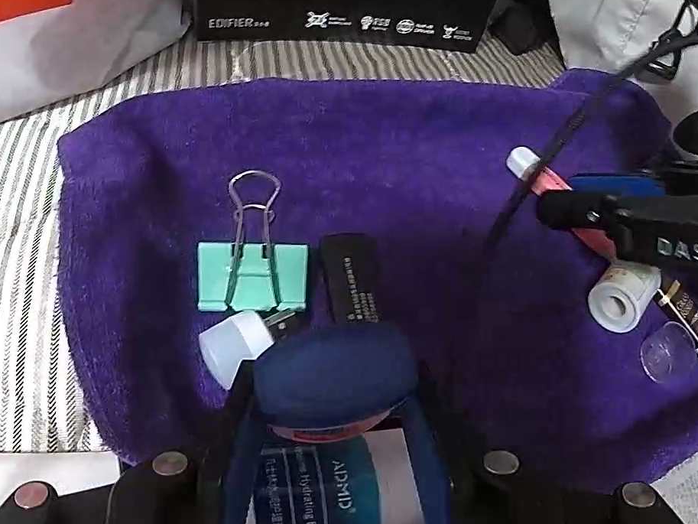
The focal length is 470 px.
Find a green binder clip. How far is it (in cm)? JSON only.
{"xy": [253, 271], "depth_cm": 17.4}
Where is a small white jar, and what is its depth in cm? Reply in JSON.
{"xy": [620, 294], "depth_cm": 18.6}
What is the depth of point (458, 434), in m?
0.087
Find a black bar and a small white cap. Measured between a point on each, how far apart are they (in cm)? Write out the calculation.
Black bar: at (352, 278), depth ≈ 18.4 cm
Small white cap: at (230, 340), depth ≈ 15.2 cm
Difference across the image ≈ 4.6 cm
Depth difference = 18.4 - 15.2 = 3.2 cm
Straight-line distance = sqrt(difference across the image^2 + depth difference^2) = sqrt(4.6^2 + 3.2^2) = 5.6 cm
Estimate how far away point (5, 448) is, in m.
0.137
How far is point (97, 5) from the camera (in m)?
0.192
